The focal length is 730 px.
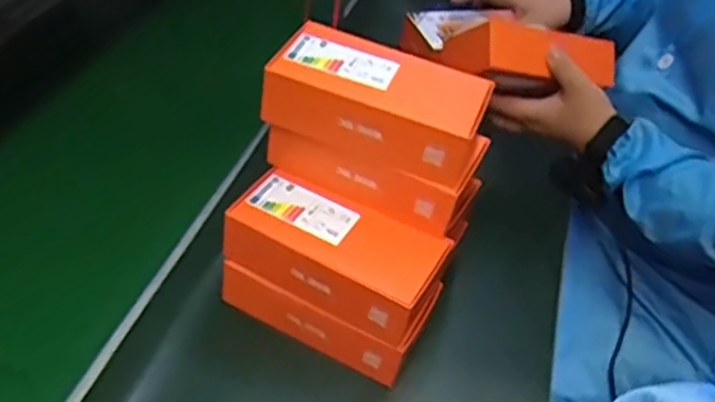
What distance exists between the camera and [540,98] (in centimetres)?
82.9

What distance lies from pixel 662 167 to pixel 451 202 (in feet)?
0.896

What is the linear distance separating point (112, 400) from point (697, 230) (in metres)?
0.580

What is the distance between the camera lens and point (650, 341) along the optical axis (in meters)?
0.907

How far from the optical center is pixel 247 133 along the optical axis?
0.947m

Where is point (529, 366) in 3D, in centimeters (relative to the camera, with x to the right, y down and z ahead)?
(17.2, 16.6, 73.6)

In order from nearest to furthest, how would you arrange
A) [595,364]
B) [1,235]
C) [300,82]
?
[300,82] < [595,364] < [1,235]

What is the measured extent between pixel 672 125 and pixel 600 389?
32.6 cm

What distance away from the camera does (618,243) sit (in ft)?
3.006

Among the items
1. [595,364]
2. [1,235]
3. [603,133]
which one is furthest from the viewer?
[1,235]

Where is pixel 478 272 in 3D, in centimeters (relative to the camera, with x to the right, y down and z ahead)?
(12.7, 7.5, 77.3)

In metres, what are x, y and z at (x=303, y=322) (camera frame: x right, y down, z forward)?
(-0.050, 0.112, 0.677)

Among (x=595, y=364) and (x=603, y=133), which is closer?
(x=603, y=133)

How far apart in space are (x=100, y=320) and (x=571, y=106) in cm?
68.5

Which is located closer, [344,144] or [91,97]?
[344,144]

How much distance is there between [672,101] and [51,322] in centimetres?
84.7

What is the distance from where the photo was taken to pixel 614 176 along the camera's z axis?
789mm

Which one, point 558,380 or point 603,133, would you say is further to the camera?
point 558,380

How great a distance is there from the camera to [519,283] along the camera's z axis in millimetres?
778

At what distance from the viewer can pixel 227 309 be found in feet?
2.293

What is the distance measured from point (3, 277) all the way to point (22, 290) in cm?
3.0

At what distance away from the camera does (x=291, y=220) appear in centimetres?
65.7

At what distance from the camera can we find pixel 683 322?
0.895m
